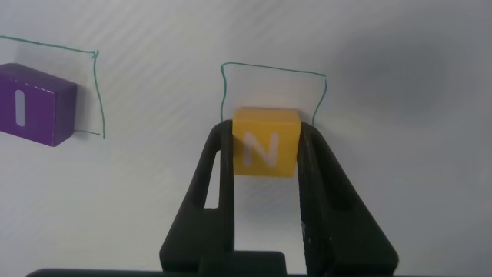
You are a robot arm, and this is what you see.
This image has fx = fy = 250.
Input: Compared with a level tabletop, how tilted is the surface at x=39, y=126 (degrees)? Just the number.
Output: 4
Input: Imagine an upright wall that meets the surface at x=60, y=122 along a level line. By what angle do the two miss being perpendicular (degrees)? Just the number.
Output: 85
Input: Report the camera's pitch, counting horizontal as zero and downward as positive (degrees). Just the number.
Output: 66
